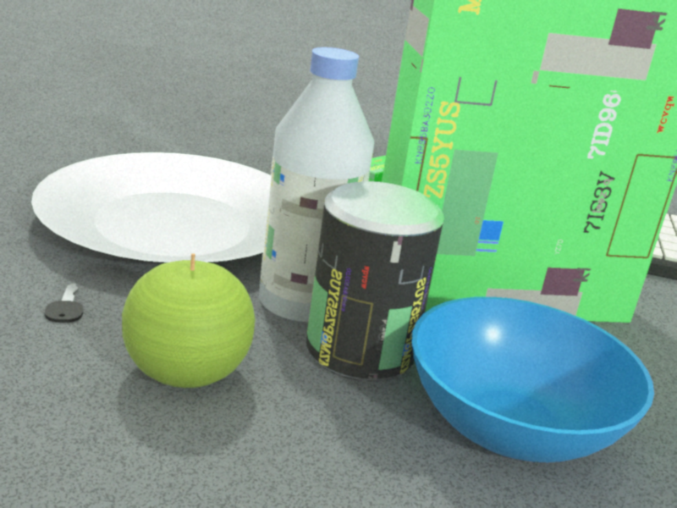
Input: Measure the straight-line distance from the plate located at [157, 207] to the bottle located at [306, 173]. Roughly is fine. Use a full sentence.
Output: A straight line from the plate located at [157, 207] to the bottle located at [306, 173] would be 22 cm long.
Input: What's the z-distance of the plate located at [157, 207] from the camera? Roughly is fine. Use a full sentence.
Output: The depth of the plate located at [157, 207] is 71 cm.
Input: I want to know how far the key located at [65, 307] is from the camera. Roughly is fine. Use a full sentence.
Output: The camera sees the key located at [65, 307] at a depth of 55 cm.
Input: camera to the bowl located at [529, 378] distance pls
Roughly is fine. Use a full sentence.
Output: Seen from the camera, the bowl located at [529, 378] lies at a depth of 54 cm.
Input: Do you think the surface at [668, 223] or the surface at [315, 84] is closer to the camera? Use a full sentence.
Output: Comparing the surface at [668, 223] with the surface at [315, 84], the nearer to the camera is the surface at [315, 84].
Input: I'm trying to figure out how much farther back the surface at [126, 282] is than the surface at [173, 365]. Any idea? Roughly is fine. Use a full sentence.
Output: Measured from the camera, the surface at [126, 282] sits behind the surface at [173, 365] by 14 cm.
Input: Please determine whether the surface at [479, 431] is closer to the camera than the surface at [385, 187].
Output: Yes.
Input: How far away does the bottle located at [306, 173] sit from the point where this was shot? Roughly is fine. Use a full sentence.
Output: Seen from the camera, the bottle located at [306, 173] lies at a depth of 54 cm.
